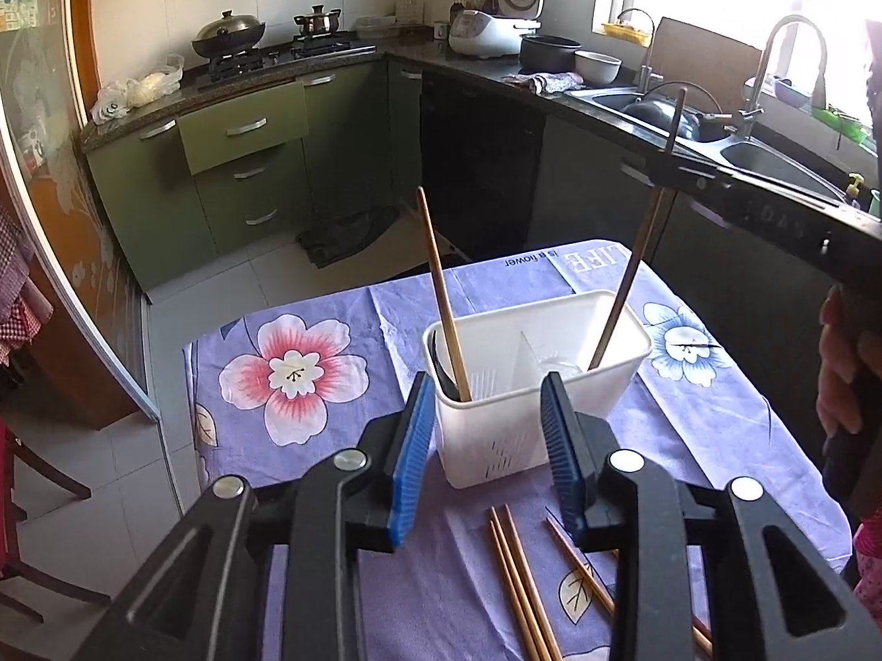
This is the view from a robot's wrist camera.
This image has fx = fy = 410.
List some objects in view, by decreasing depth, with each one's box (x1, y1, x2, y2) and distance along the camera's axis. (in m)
small steel pot: [294, 5, 341, 36], 1.364 m
black gas stove: [184, 32, 367, 86], 1.266 m
black cooking pot: [519, 35, 581, 74], 1.121 m
white bowl: [575, 51, 622, 86], 1.077 m
small steel pot: [192, 11, 266, 59], 1.077 m
white plastic basket: [422, 291, 651, 488], 0.284 m

